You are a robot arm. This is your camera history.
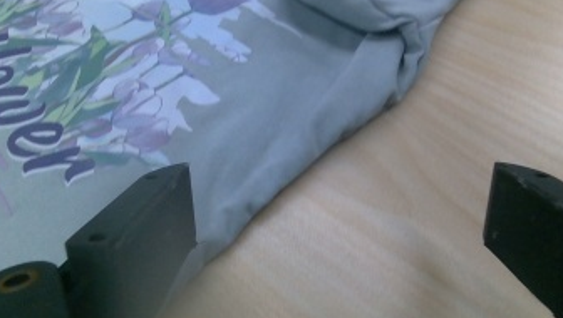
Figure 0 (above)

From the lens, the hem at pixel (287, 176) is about 13 centimeters away.
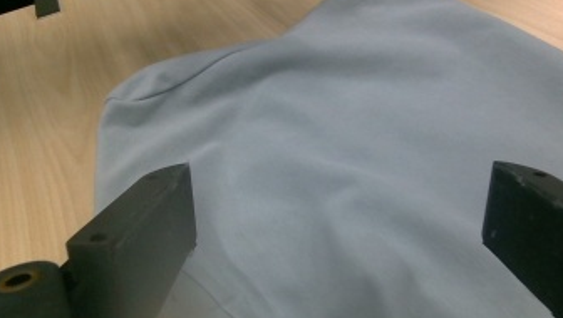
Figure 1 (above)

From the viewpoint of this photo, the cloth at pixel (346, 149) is 19 centimeters away.
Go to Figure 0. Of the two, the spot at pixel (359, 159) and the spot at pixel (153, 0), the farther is the spot at pixel (153, 0).
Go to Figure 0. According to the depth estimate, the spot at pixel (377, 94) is 14 centimeters from the camera.
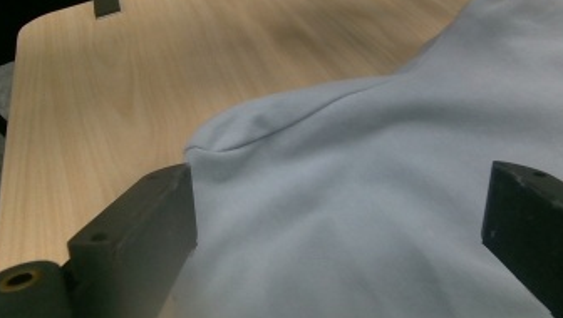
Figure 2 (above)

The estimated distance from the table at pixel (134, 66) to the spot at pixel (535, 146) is 24 centimeters.
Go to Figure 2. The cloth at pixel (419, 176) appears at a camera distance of 16 centimeters.
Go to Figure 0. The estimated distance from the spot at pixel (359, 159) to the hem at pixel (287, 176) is 3 centimeters.
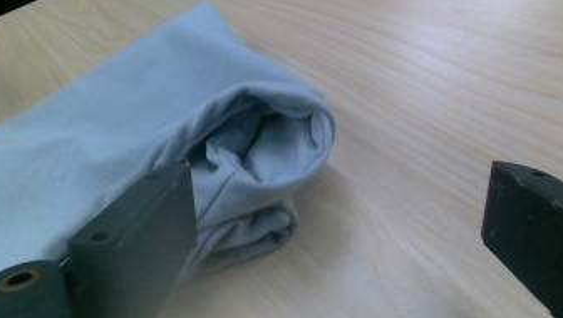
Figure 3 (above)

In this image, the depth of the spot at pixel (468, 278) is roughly 12 centimeters.
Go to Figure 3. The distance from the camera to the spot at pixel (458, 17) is 23 centimeters.
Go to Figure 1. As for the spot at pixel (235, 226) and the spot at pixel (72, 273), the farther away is the spot at pixel (235, 226).
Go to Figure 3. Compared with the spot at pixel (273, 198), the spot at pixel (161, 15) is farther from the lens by 21 centimeters.
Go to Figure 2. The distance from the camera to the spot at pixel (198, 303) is 14 centimeters.
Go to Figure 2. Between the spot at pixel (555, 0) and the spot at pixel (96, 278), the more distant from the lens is the spot at pixel (555, 0).
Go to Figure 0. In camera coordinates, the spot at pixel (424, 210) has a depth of 13 centimeters.
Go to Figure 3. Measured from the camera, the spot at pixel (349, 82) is 21 centimeters away.
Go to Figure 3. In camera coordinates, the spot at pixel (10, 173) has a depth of 19 centimeters.
